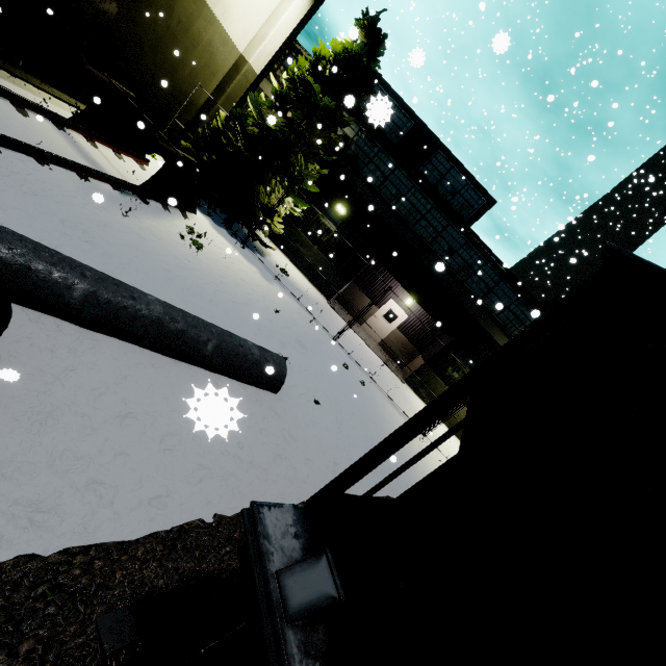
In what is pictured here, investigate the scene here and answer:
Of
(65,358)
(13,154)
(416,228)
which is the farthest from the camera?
(416,228)

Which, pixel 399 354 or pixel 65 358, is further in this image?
pixel 399 354

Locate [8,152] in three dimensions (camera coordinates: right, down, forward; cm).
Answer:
(-560, -312, 575)

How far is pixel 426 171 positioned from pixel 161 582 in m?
19.4

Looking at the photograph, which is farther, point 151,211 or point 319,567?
point 151,211

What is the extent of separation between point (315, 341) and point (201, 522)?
26.7 feet

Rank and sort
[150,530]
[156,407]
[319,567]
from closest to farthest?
[319,567] < [150,530] < [156,407]

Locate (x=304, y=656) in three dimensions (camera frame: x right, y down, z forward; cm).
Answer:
(-16, 183, 189)

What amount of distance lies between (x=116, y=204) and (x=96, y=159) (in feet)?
6.14

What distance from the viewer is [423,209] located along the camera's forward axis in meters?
16.9

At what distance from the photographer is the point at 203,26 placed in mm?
11516

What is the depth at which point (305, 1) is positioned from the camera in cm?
1323

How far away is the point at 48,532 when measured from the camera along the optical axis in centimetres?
271

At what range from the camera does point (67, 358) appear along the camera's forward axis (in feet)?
13.0

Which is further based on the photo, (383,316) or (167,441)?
(383,316)

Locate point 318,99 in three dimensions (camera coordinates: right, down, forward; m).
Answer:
(-0.52, -8.61, 12.27)

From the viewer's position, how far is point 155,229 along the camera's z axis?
8297mm

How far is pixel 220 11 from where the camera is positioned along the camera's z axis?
11.5 meters

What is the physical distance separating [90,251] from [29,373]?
9.99 feet

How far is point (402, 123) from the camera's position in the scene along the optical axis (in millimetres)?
19047

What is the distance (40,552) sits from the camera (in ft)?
8.54

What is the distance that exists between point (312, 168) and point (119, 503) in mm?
14091

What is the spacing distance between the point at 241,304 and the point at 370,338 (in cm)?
1192
